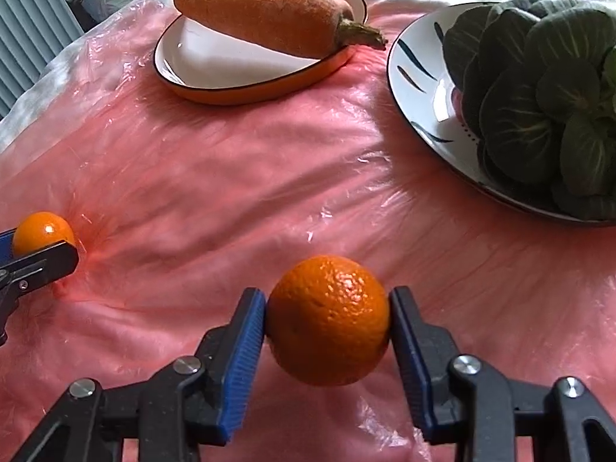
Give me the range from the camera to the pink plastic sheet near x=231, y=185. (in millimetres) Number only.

184

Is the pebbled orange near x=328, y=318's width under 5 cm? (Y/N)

Y

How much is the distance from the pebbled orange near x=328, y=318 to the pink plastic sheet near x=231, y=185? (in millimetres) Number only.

106

